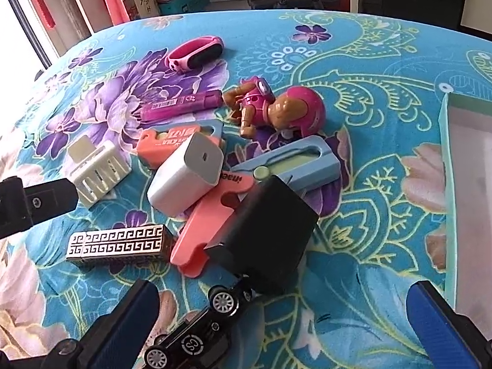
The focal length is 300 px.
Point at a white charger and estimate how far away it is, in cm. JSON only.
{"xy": [190, 171], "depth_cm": 16.6}
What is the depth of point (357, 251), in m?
0.173
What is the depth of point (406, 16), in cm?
99.0
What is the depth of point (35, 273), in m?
0.179
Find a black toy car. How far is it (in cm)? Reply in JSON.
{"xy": [179, 357], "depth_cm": 12.1}
